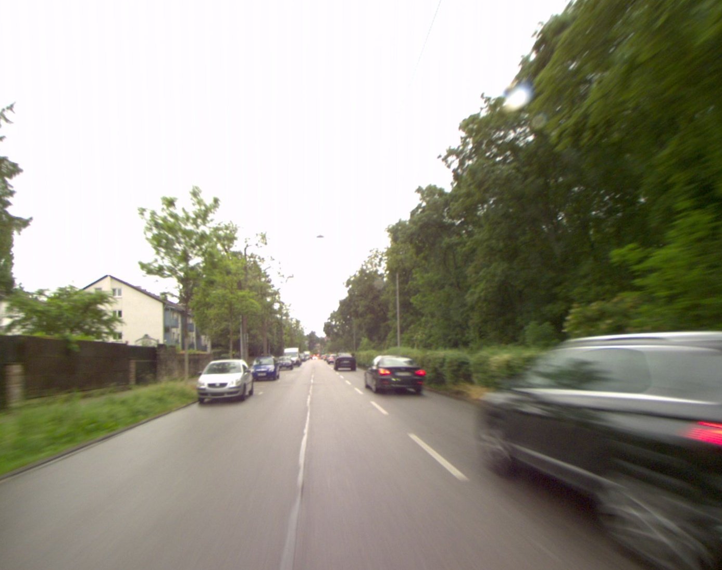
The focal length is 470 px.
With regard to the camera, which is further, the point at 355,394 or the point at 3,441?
the point at 355,394

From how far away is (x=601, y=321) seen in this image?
19257 millimetres

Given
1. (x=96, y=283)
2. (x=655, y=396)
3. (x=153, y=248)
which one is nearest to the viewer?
(x=655, y=396)

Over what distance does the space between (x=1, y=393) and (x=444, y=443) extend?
11.8 metres

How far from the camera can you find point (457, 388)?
1781 centimetres

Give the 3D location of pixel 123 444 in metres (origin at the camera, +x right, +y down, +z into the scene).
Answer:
(-4.75, 3.13, 8.61)

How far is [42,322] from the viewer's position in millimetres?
20801

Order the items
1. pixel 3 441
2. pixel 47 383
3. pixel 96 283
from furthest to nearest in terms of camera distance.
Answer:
pixel 96 283
pixel 47 383
pixel 3 441

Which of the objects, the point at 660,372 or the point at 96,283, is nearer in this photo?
the point at 660,372

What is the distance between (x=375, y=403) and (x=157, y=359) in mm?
15711

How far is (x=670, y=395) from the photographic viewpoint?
3.23 metres

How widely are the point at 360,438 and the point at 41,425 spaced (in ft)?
20.6

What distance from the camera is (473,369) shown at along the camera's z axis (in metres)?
14.7

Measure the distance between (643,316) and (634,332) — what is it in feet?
2.74

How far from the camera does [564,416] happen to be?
4.27 metres

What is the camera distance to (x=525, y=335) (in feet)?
101

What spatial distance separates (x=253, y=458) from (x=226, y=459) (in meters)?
0.42

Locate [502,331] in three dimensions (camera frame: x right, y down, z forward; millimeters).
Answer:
(9329, 3288, 33271)

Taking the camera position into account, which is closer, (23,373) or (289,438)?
(289,438)

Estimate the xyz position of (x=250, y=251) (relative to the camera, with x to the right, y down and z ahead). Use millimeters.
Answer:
(-8877, -2577, 37378)

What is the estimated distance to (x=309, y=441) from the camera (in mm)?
8610

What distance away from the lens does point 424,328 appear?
175ft

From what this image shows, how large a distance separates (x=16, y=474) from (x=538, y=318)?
27.5 m
